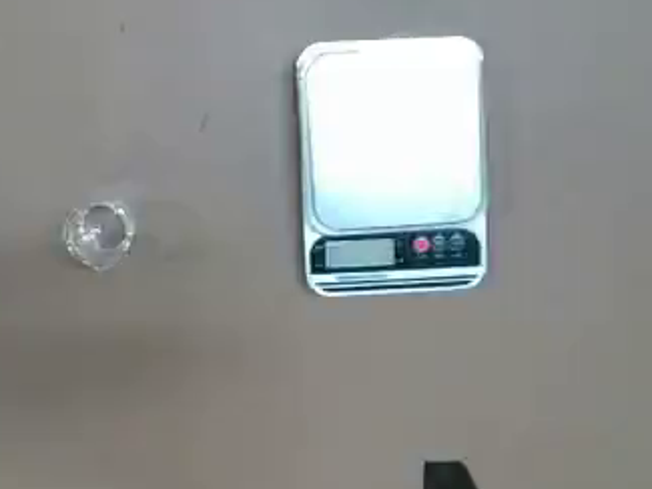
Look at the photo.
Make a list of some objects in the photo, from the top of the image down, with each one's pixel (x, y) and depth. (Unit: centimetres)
- silver digital scale: [394, 133]; 60.4 cm
- clear glass cup: [99, 235]; 64.0 cm

